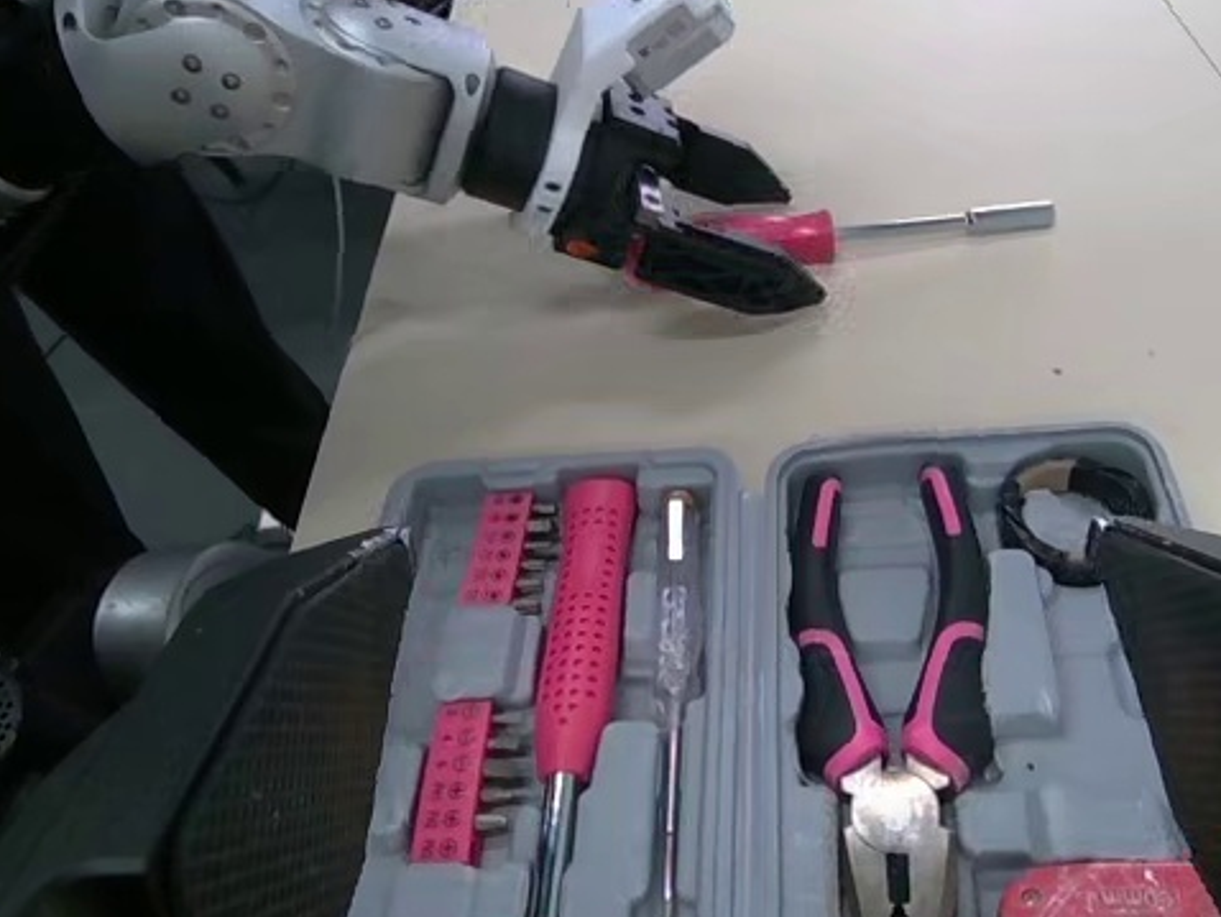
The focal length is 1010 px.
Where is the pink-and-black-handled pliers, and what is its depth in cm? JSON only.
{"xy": [892, 788], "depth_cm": 24.6}
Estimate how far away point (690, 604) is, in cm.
29.4
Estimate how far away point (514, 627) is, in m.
0.295
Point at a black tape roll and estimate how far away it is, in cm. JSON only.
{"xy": [1069, 476], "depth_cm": 30.5}
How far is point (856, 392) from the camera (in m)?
0.362
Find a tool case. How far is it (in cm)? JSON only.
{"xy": [1069, 790], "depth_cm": 24.2}
